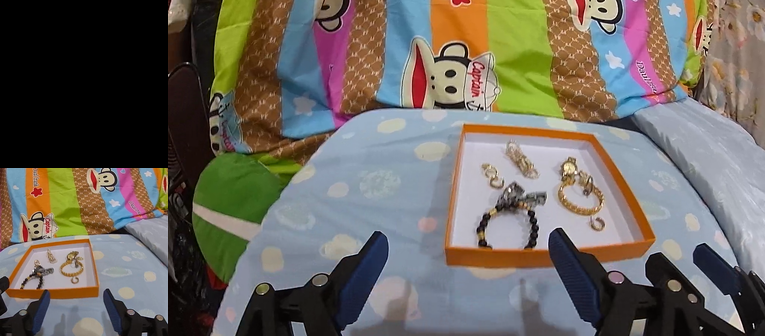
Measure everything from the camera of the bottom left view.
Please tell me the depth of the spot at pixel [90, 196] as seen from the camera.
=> 21.1 inches
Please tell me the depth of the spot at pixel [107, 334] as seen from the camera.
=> 4.9 inches
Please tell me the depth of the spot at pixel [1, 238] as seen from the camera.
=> 19.6 inches
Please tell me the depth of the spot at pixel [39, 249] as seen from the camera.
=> 14.0 inches
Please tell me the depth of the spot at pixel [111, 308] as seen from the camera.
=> 3.3 inches
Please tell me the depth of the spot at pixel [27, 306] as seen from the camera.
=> 6.8 inches
